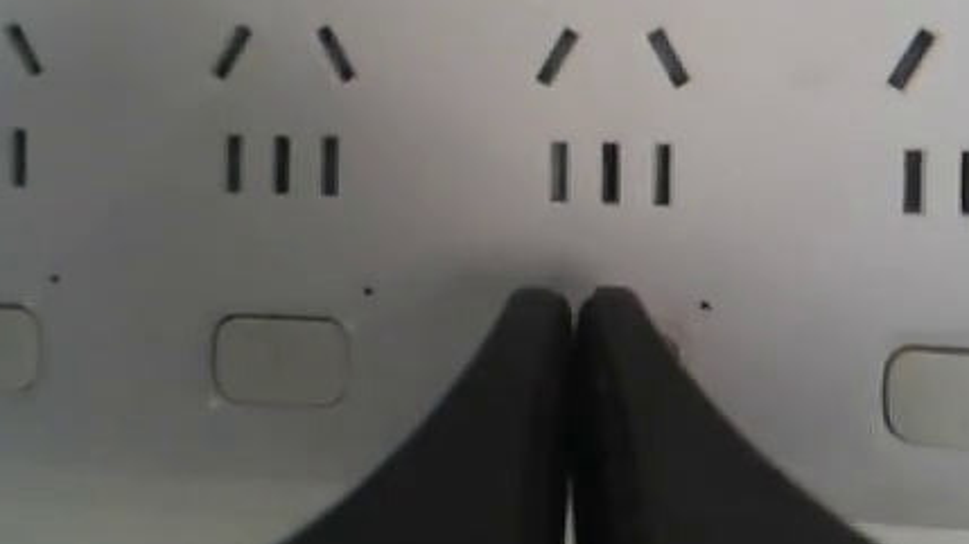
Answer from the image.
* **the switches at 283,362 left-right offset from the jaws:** 1.4 inches to the left
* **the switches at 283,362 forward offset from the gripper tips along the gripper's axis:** 0.9 inches
